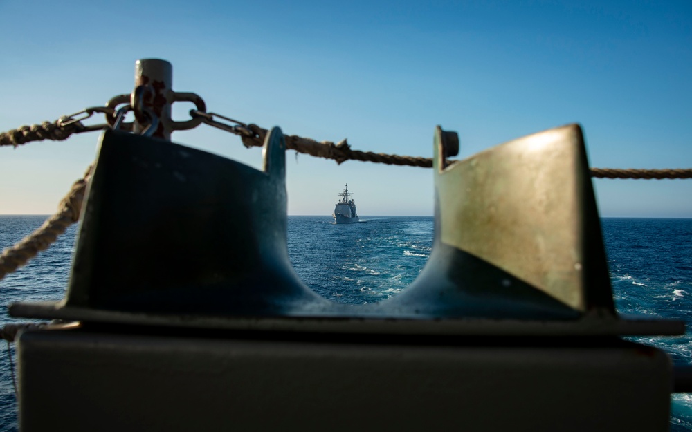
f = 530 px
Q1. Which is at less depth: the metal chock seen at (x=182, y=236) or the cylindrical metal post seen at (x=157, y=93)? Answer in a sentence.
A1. The metal chock is closer.

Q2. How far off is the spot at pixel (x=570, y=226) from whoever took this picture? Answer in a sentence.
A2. Its depth is about 19.5 in.

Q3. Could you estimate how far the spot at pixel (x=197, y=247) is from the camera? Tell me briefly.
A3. Approximately 23.1 in.

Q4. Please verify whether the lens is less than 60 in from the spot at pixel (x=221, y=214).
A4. Yes

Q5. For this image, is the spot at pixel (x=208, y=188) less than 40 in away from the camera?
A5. Yes

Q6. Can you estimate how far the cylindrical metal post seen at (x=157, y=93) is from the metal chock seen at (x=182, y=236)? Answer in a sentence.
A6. I'd say 15.4 in.

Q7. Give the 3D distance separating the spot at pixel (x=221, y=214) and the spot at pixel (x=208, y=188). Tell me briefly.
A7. ~1.4 in

